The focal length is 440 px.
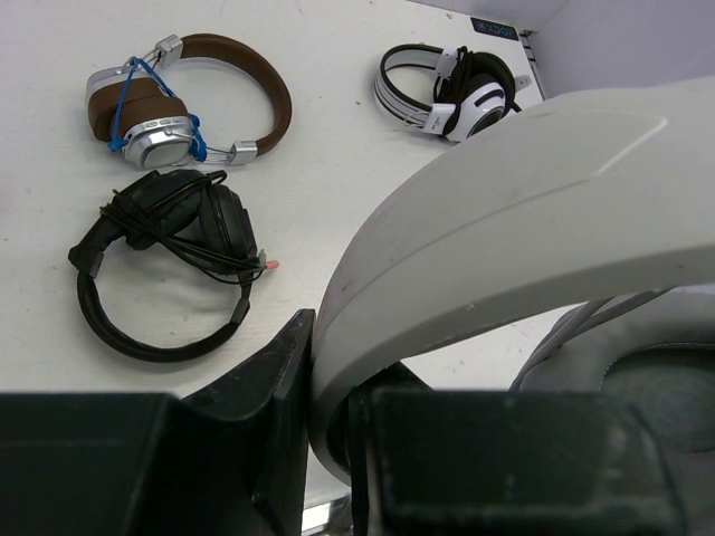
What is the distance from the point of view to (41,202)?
0.416 meters

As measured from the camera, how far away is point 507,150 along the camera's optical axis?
7.4 centimetres

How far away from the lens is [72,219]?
422 mm

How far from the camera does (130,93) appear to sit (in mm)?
408

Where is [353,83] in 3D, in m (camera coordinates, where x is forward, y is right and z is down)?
(0.617, 0.006, -0.267)

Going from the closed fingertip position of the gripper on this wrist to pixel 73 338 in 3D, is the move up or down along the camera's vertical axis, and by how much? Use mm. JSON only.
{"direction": "down", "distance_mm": 43}

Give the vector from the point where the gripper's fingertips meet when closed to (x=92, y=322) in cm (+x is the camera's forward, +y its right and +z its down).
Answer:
(22.1, -21.4, 2.6)

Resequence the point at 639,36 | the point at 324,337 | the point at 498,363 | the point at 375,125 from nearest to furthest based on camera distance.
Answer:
1. the point at 324,337
2. the point at 498,363
3. the point at 375,125
4. the point at 639,36

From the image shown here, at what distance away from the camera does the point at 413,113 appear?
58.5cm

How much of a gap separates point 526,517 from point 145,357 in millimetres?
406

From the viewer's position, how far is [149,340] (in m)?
0.416

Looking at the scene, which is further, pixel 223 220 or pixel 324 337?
pixel 223 220

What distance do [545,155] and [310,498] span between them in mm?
443

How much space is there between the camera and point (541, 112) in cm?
7.5

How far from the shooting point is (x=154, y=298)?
0.430m

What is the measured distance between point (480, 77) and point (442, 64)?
84 millimetres

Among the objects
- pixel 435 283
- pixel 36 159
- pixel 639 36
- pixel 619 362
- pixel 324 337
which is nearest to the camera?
pixel 435 283

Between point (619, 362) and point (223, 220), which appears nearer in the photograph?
point (619, 362)

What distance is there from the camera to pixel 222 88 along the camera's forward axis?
531 mm

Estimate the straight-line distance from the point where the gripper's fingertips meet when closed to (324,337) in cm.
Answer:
5.9

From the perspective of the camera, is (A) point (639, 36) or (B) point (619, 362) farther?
(A) point (639, 36)

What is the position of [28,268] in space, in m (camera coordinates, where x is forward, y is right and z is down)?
(0.395, -0.292, -0.003)

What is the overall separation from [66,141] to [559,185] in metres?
0.509

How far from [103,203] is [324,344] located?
1.417 feet

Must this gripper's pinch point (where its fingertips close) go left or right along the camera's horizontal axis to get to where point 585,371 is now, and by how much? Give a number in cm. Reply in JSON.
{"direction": "right", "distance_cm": 8.9}

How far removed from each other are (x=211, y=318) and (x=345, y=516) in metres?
0.242

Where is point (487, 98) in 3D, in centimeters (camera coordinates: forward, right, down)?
(58.5, 18.6, -23.3)
